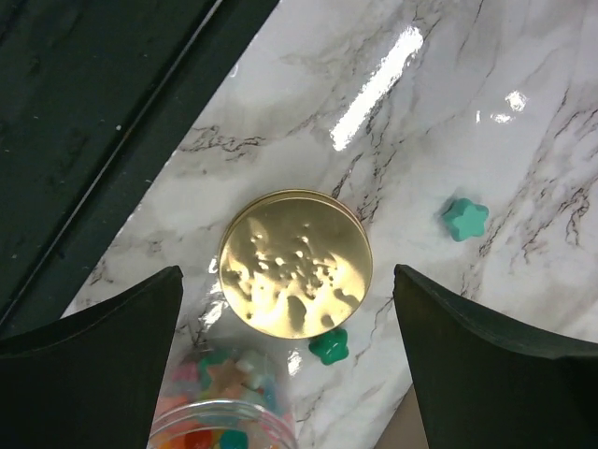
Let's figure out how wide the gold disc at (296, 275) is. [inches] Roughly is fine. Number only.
3

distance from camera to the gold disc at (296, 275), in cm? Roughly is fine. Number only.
20

